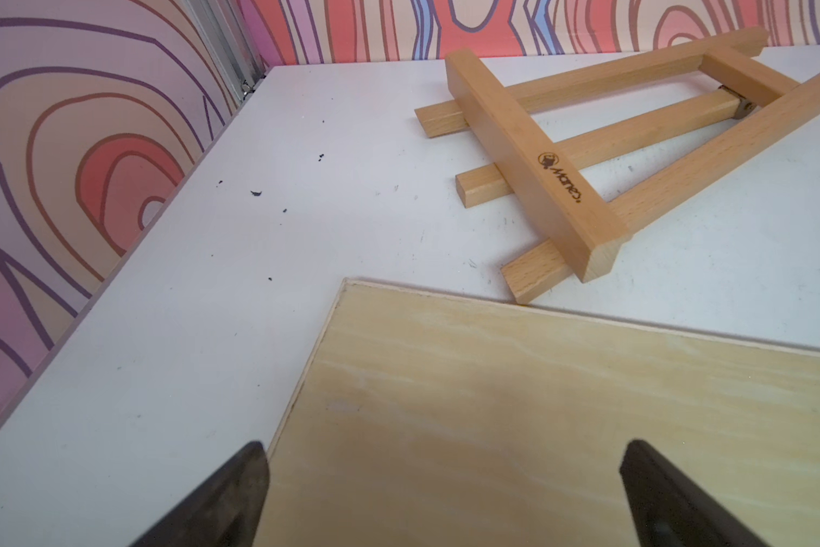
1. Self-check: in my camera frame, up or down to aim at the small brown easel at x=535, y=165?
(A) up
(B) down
A
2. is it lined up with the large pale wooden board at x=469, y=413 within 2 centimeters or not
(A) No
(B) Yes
A
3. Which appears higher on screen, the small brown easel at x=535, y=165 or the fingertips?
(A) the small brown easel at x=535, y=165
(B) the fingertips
A
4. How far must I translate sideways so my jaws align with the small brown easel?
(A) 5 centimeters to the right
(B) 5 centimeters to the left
A
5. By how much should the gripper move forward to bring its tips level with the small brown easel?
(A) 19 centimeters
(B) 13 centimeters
B
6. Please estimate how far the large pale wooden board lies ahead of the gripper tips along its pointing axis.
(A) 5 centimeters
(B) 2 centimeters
A
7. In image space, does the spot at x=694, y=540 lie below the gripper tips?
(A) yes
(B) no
A
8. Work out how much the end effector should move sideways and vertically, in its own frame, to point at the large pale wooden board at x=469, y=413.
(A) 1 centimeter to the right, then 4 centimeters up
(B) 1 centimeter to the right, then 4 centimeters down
B
